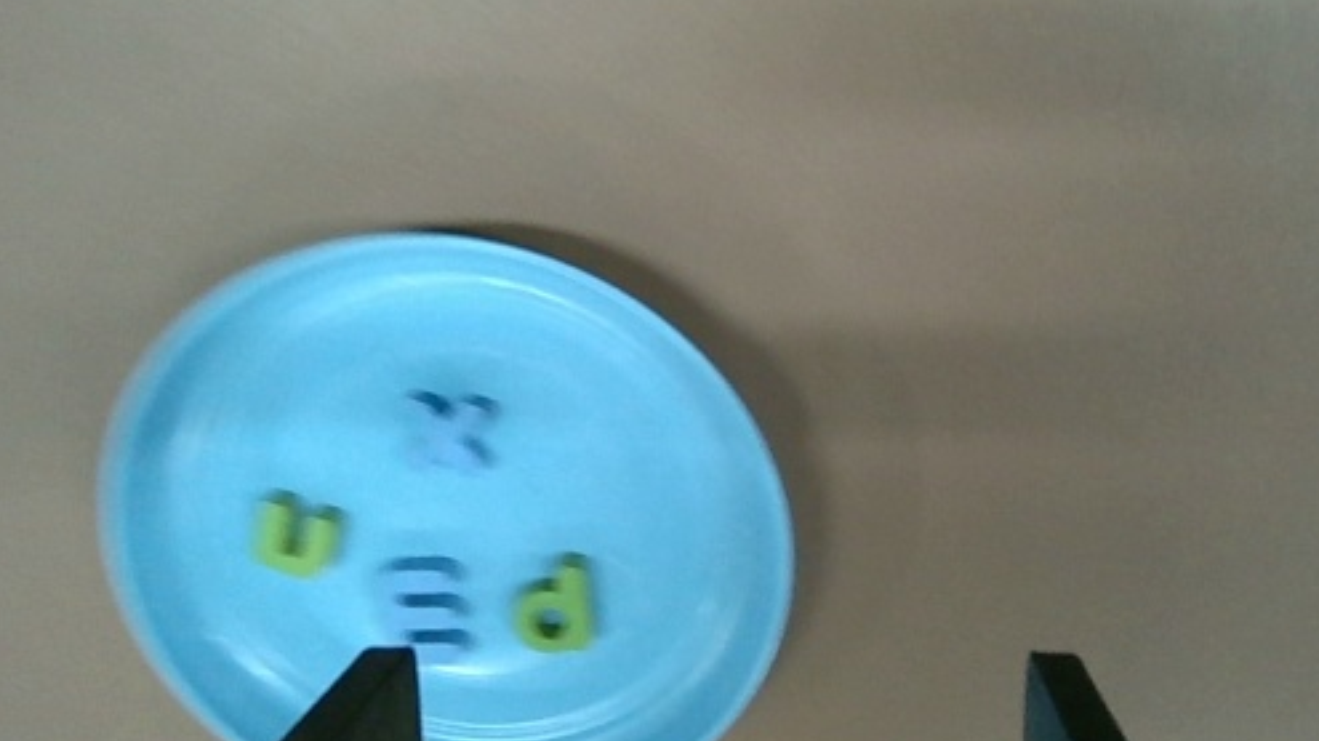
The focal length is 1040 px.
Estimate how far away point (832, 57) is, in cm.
28.5
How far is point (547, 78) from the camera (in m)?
0.28
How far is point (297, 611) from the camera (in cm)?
33.1
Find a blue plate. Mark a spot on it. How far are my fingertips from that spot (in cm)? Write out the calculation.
Where the fingertips would meet: at (721, 711), depth ~ 16.4 cm
Blue plate: at (438, 443), depth ~ 31.4 cm
Forward = object depth - fingertip depth = 31.4 - 16.4 = 15.0 cm
Right of the fingertips ~ -9.6 cm
Down from the fingertips ~ -2.5 cm
Straight-line distance = sqrt(forward**2 + right**2 + down**2) = sqrt(15.0**2 + (-9.6)**2 + (-2.5)**2) = 18.0 cm
